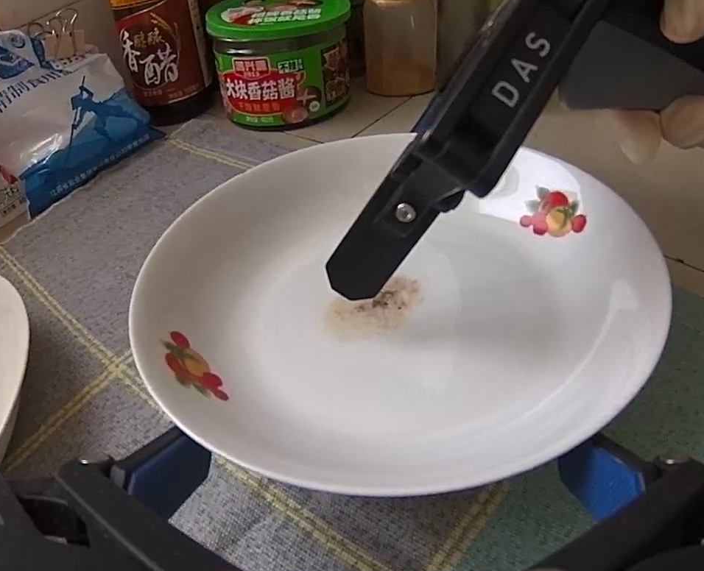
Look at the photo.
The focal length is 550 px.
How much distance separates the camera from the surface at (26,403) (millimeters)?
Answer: 211
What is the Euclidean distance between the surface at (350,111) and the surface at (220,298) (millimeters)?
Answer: 244
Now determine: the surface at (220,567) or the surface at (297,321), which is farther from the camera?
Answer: surface at (297,321)
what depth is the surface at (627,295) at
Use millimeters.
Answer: 148
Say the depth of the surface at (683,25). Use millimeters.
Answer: 134
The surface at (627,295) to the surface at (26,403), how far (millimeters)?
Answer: 242
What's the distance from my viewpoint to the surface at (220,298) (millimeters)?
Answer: 187
